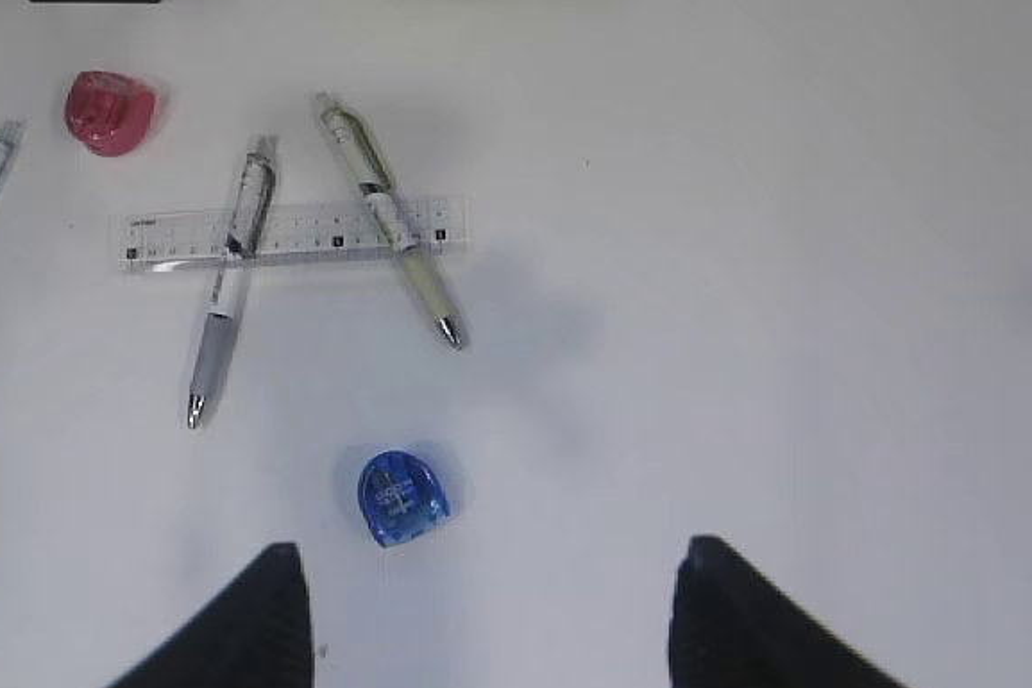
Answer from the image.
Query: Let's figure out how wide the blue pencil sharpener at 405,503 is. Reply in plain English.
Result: It measures about 3.6 cm.
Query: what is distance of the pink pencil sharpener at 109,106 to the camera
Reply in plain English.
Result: Approximately 43.4 cm.
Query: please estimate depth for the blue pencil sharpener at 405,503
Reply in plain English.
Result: That's 39.3 cm.
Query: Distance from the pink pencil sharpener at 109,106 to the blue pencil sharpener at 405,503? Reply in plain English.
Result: Best guess: 24.4 cm.
